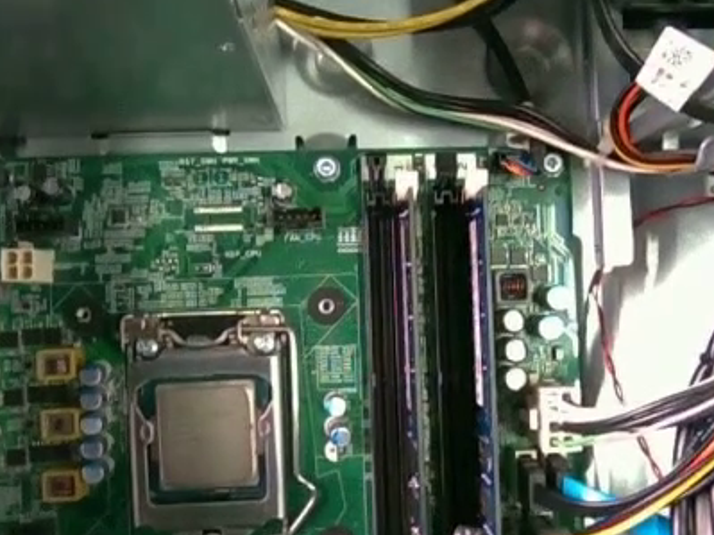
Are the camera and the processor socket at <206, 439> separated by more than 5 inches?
Yes.
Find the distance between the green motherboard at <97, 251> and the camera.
Approx. 8.9 inches.
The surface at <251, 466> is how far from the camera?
Approx. 8.5 inches.
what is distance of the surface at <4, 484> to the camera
Approx. 8.7 inches.
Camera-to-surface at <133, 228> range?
Approx. 8.9 inches.
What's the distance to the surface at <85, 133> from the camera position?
Approx. 9.2 inches.
